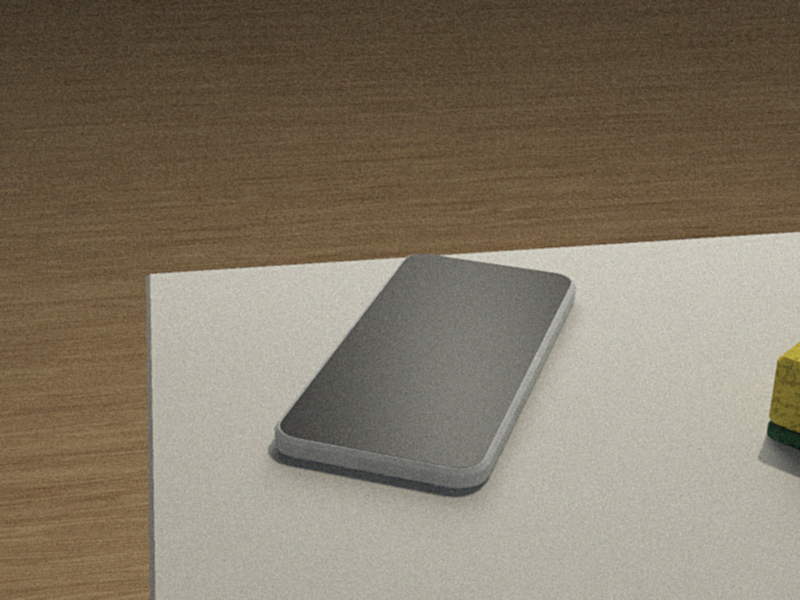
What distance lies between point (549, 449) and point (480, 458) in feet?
0.105

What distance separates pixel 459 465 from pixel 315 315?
0.133 metres

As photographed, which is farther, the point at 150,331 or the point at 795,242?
the point at 795,242

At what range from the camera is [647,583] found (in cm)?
41.9

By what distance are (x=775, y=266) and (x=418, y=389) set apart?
0.200 metres

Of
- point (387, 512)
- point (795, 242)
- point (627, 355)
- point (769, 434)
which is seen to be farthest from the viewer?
point (795, 242)

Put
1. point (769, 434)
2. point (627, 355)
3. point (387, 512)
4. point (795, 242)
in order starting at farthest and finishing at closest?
point (795, 242), point (627, 355), point (769, 434), point (387, 512)

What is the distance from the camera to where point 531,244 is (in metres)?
2.099

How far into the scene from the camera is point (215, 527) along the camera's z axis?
17.40 inches

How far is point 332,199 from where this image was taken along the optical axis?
2.246 metres

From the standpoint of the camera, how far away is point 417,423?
48.2 cm

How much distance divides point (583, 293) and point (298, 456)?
0.558 ft

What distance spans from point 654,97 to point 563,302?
2.218 meters

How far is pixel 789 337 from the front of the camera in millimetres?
557

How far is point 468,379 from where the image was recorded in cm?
50.9

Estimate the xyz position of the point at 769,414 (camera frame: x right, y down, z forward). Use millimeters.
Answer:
(129, 40, 487)

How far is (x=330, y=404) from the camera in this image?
49.3 cm

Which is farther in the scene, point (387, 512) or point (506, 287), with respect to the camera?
point (506, 287)

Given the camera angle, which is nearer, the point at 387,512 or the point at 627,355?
the point at 387,512

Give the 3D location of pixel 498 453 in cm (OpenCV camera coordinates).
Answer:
(3.3, 5.2, 47.5)

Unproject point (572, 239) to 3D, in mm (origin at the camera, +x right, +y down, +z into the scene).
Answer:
(260, -91, 2116)

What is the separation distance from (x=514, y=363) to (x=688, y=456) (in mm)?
75

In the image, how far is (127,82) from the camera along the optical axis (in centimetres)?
276.5
